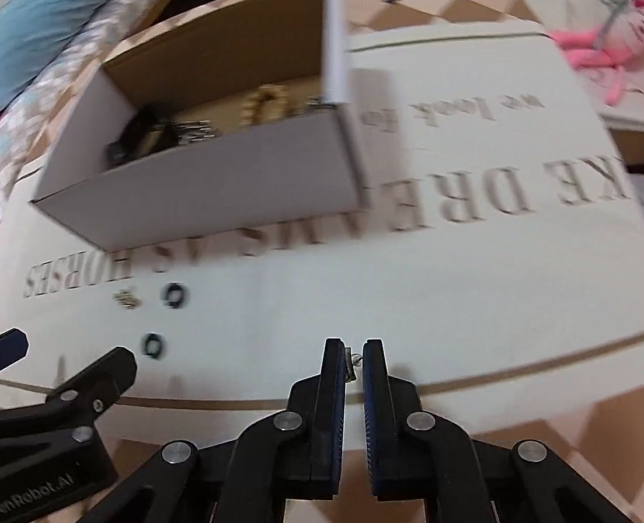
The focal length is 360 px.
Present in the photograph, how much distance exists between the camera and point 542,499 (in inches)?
1.66

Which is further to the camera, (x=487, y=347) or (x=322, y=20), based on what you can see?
(x=322, y=20)

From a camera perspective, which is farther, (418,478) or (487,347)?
(487,347)

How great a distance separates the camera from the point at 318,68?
0.224 metres

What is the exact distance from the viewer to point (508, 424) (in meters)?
0.126

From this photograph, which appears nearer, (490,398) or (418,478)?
(418,478)

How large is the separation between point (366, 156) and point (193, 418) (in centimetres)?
16.7

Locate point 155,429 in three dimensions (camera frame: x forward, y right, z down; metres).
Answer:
(0.164, -0.091, 0.089)

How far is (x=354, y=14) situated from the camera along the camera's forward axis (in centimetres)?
25.6

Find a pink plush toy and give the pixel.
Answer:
(629, 31)

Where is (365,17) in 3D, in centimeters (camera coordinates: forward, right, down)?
(25.0, 3.2, -20.5)

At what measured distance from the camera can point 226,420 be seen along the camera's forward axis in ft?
0.515

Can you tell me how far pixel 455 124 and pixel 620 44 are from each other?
650 mm

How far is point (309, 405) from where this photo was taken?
0.273 ft

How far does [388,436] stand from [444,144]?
0.534 feet

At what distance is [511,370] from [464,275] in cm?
4.9

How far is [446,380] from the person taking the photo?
0.140 meters

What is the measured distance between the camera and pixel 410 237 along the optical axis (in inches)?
6.64
